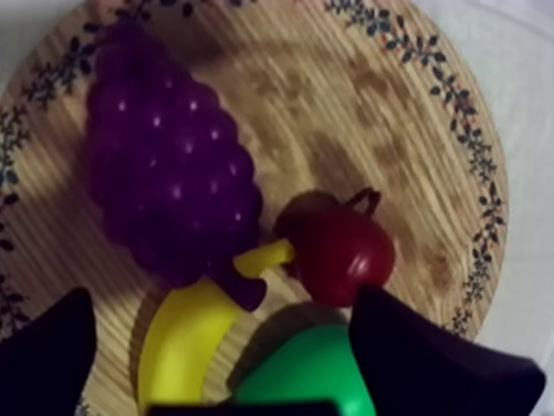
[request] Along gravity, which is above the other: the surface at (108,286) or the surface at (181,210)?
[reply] the surface at (181,210)
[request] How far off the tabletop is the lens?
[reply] 216 millimetres
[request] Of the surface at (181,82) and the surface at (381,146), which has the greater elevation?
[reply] the surface at (181,82)
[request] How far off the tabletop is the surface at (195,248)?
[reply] 49 millimetres
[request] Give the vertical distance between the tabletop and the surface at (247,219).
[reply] 45 millimetres
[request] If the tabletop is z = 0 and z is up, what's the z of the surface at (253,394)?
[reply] 26 millimetres
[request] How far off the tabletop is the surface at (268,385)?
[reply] 32 millimetres
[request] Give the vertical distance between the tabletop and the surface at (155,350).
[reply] 32 millimetres
